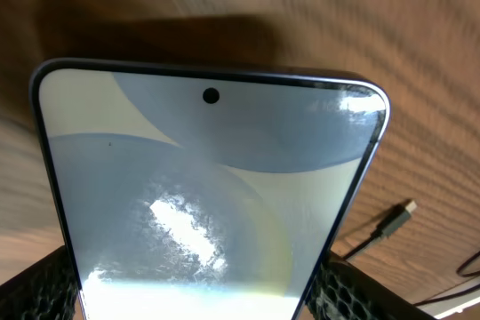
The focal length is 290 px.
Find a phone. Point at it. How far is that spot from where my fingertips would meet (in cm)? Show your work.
Where the fingertips would meet: pixel (196, 262), depth ≈ 9.5 cm
Phone: pixel (208, 160), depth ≈ 6.6 cm
Forward = object depth − fingertip depth = 6.6 − 9.5 = -2.9 cm
Right of the fingertips ≈ 0.3 cm
Down from the fingertips ≈ -3.4 cm
Distance = √(forward² + right² + down²) = √((-2.9)² + 0.3² + (-3.4)²) = 4.5 cm
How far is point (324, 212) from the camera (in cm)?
7.4
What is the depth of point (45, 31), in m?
0.066
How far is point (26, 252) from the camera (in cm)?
12.1
